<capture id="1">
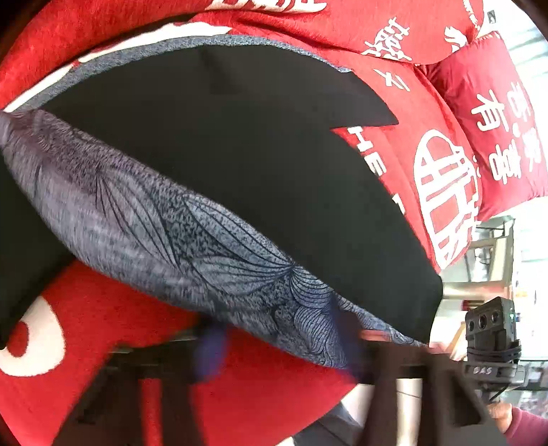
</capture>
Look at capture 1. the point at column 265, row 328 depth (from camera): 10.6 cm
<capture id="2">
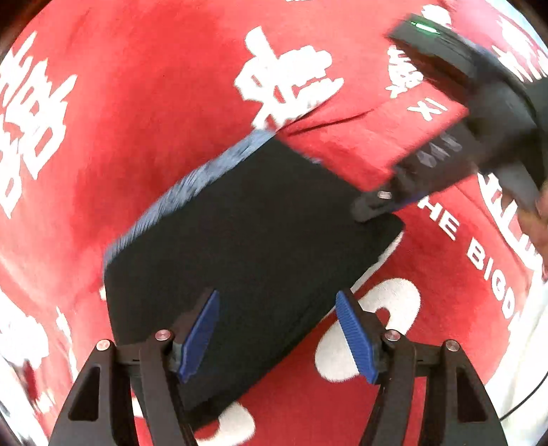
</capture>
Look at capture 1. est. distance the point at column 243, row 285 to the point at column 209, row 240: 2.7 cm
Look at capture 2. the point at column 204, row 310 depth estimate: 9.7 cm
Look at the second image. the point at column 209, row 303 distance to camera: 10.5 cm
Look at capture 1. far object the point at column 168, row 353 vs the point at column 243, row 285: the point at column 243, row 285
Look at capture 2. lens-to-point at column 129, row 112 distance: 20.0 cm
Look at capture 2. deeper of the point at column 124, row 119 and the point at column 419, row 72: the point at column 419, row 72
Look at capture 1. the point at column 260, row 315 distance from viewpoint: 10.4 cm
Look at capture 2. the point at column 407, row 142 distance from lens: 31.2 cm
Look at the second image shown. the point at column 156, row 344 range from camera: 6.9 cm
